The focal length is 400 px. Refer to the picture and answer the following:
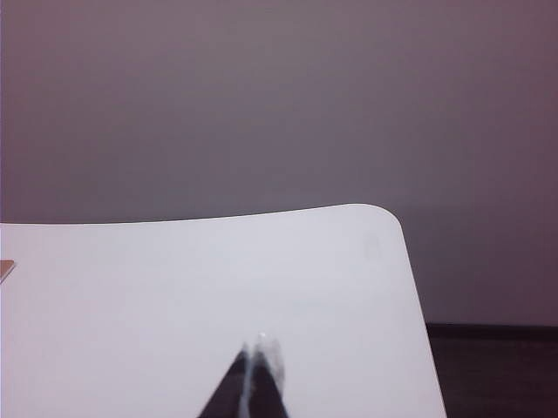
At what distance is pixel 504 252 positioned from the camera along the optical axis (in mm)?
927

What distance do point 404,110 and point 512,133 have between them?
0.210 m

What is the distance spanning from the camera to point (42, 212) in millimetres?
999

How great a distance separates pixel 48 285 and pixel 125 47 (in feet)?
1.571

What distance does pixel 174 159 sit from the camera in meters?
0.865

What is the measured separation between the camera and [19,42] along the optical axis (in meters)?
0.738

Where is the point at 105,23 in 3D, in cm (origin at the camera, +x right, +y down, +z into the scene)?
(-31.6, -32.7, 70.3)

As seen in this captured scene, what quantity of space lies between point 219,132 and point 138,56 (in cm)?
20.1

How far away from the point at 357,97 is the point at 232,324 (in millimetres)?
522

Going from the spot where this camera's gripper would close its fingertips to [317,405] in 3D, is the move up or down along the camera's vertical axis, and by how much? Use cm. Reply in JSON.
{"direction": "down", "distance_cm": 11.2}

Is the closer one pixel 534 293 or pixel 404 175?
pixel 404 175

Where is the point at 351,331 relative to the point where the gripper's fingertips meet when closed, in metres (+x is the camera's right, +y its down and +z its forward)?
(0.069, 0.073, 0.258)

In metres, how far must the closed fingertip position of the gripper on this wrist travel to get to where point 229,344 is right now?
0.271

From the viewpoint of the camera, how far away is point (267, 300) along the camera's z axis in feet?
1.282

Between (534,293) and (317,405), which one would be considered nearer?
(317,405)

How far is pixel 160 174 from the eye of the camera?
2.931 feet

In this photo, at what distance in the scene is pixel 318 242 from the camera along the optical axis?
45.6 centimetres

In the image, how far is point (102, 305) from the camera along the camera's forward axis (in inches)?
15.83

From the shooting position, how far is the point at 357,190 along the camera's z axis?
86.3 cm

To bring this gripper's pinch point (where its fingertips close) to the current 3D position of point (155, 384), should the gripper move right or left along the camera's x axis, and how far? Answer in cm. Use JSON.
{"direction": "left", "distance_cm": 9.5}

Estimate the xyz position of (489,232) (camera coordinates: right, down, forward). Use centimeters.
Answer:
(46.3, 5.5, 89.7)

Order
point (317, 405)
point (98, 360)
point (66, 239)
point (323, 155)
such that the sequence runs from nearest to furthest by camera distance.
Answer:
point (317, 405) → point (98, 360) → point (66, 239) → point (323, 155)

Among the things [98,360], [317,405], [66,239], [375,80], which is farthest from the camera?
[375,80]

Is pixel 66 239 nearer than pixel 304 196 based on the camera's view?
Yes

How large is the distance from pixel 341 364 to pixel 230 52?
1.903 ft

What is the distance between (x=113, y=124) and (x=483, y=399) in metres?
1.158

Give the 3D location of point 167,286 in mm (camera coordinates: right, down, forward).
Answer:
(-122, 83, 416)
